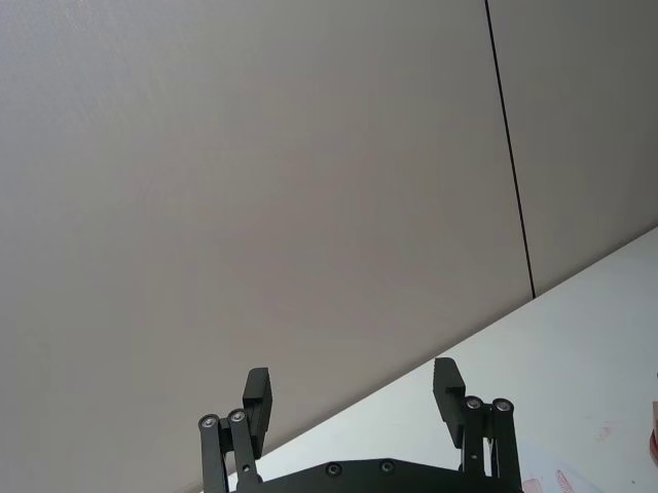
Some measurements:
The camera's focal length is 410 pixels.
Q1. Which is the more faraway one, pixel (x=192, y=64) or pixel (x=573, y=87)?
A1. Comparing how far pixel (x=192, y=64) and pixel (x=573, y=87) are from the camera, the farther is pixel (x=573, y=87).

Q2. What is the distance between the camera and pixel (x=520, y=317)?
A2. Pixel (x=520, y=317) appears at a camera distance of 50.0 cm.

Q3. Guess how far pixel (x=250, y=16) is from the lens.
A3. Seen from the camera, pixel (x=250, y=16) lies at a depth of 34.0 cm.

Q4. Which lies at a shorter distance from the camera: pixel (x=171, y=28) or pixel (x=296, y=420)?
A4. Between pixel (x=171, y=28) and pixel (x=296, y=420), the one closer to the camera is pixel (x=171, y=28).

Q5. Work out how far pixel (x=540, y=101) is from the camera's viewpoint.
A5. Relative to the camera, pixel (x=540, y=101) sits at a depth of 49.1 cm.

